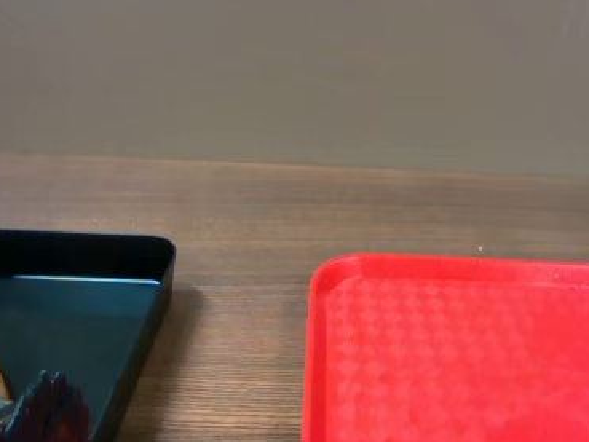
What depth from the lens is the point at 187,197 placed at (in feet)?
1.78

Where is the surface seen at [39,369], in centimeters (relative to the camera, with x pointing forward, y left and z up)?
(32.9, 15.4, -9.0)

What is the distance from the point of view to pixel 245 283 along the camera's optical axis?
0.41 metres

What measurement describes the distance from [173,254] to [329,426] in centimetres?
16.6

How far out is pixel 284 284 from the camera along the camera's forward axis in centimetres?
41.3

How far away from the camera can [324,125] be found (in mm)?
600

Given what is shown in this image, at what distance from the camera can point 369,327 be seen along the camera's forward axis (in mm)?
364

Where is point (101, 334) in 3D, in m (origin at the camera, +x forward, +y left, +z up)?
(0.355, 0.127, -0.075)

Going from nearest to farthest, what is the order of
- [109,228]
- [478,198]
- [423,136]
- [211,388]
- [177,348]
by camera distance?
[211,388]
[177,348]
[109,228]
[478,198]
[423,136]

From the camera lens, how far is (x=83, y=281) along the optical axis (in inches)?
15.95

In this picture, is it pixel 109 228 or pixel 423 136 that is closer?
pixel 109 228

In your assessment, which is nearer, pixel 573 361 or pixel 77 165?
pixel 573 361

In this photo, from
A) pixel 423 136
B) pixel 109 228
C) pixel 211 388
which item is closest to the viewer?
pixel 211 388

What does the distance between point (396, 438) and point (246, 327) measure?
0.434ft

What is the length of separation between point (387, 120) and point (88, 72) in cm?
33.2

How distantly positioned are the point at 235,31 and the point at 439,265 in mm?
327

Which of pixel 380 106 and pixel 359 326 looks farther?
pixel 380 106

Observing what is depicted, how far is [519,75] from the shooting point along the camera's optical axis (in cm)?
55.6

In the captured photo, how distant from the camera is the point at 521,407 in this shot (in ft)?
0.99

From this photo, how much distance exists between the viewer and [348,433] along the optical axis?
0.29 m

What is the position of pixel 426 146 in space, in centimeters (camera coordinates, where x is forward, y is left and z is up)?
(60.5, -15.8, 8.9)

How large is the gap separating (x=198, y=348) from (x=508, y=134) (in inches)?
17.28

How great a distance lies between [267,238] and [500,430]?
0.26m
